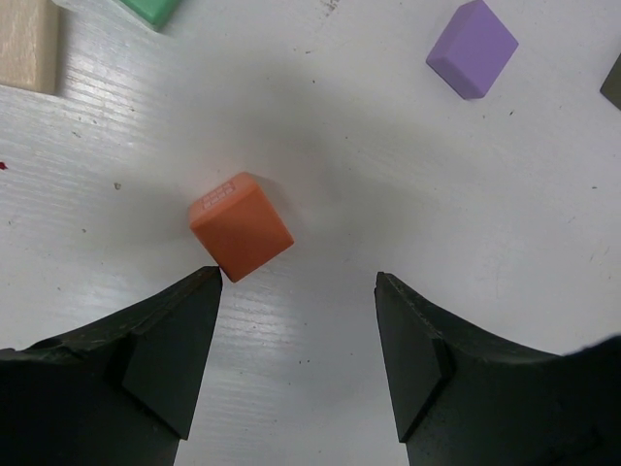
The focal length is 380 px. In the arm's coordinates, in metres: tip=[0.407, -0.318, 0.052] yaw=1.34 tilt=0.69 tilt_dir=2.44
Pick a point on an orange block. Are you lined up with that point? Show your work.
Orange block: pixel (236, 222)
Where the gripper would land if lowered vertically: (272, 252)
Error right in the picture ~ -0.021 m
Error up in the picture ~ 0.024 m
Picture right, in the arm's axes = (cos(yaw), sin(yaw)) = (cos(1.34), sin(1.34)) = (0.229, 0.973)
Picture up, in the arm's axes = (-sin(yaw), cos(yaw)) = (-0.973, 0.229)
Move = error right * picture right + error up * picture up = -0.021 * (0.229, 0.973) + 0.024 * (-0.973, 0.229) = (-0.028, -0.015) m
Goal = tip + move = (0.407, -0.318) + (-0.028, -0.015) = (0.379, -0.333) m
Length of the move = sqrt((-0.028)**2 + (-0.015)**2) = 0.032 m
Lined up (within 0.02 m)? 0.032 >= 0.02, so no
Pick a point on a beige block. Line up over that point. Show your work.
Beige block: pixel (29, 21)
Where the gripper would land if lowered vertically: (272, 252)
Error right in the picture ~ -0.080 m
Error up in the picture ~ 0.089 m
Picture right, in the arm's axes = (cos(yaw), sin(yaw)) = (cos(1.34), sin(1.34)) = (0.229, 0.973)
Picture up, in the arm's axes = (-sin(yaw), cos(yaw)) = (-0.973, 0.229)
Move = error right * picture right + error up * picture up = -0.080 * (0.229, 0.973) + 0.089 * (-0.973, 0.229) = (-0.105, -0.057) m
Goal = tip + move = (0.407, -0.318) + (-0.105, -0.057) = (0.302, -0.375) m
Length of the move = sqrt((-0.105)**2 + (-0.057)**2) = 0.119 m
Lined up before the move (within 0.02 m)? 0.119 >= 0.02, so no
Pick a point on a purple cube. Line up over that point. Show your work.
Purple cube: pixel (475, 46)
Where the gripper would land if lowered vertically: (272, 252)
Error right in the picture ~ 0.089 m
Error up in the picture ~ 0.093 m
Picture right, in the arm's axes = (cos(yaw), sin(yaw)) = (cos(1.34), sin(1.34)) = (0.229, 0.973)
Picture up, in the arm's axes = (-sin(yaw), cos(yaw)) = (-0.973, 0.229)
Move = error right * picture right + error up * picture up = 0.089 * (0.229, 0.973) + 0.093 * (-0.973, 0.229) = (-0.070, 0.108) m
Goal = tip + move = (0.407, -0.318) + (-0.070, 0.108) = (0.337, -0.210) m
Length of the move = sqrt((-0.070)**2 + 0.108**2) = 0.129 m
Lined up before the move (within 0.02 m)? 0.129 >= 0.02, so no
